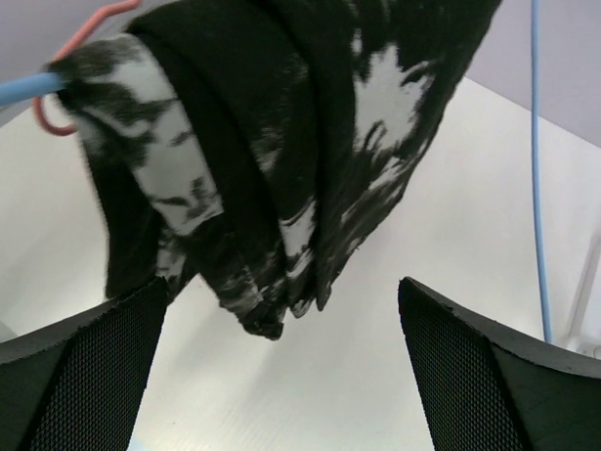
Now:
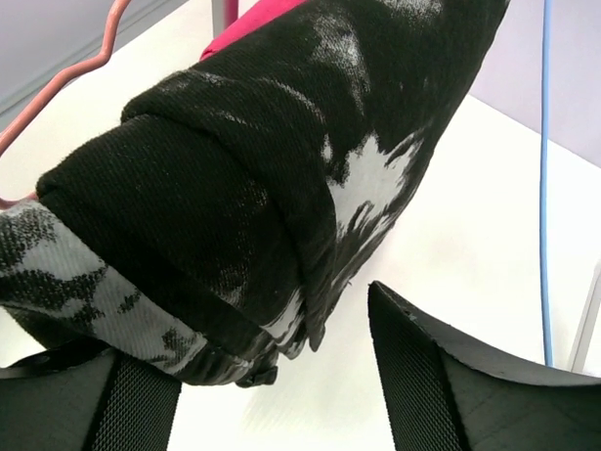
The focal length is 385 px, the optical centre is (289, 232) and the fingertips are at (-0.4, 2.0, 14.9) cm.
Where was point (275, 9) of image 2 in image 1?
out of view
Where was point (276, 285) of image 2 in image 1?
[301, 170]
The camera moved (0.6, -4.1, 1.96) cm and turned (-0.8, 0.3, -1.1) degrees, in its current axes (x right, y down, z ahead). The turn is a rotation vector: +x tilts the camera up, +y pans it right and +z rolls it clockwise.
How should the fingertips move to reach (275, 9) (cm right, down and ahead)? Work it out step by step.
In image 1: out of view, so can't triangulate
Estimated depth ≈ 27.5 cm
Right of the camera ≈ -1.0 cm
Down from the camera ≈ -16.1 cm
From the fingertips = (right, down, depth) - fingertips = (-1.0, -16.1, 27.5) - (-0.4, 2.0, 14.9) = (-0.6, -18.1, 12.6) cm
Would the fingertips close on that exact spot? no
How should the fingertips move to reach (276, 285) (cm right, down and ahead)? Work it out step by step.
In image 1: (301, 170)
Lens distortion: small
Without the rotation = (301, 170) rotated by (0.8, -0.3, 1.1) degrees = (300, 165)
Disparity in y = 165 - 285 = -120 px
Pixels from centre = 165 - 232 = -67 px
Depth = (focal length × move down - pixels from centre × move ahead) / disparity = (385 × (-4.1) - (-67) × 1.96) / (-120) = (-1578.5 - (-131.32)) / (-120) = -1447.18 / (-120) = 12.1 cm
Right of the camera = (x - centre x) × depth / focal length = (276 - 289) × 12.1 / 385 = -0.4 cm
Down from the camera = (y - centre y) × depth / focal length = (285 - 232) × 12.1 / 385 = 1.7 cm
From the fingertips = (right, down, depth) - fingertips = (-0.4, 1.7, 12.1) - (-0.4, 2.0, 14.9) = (0.0, -0.3, -2.8) cm
Would the fingertips close on that exact spot? no
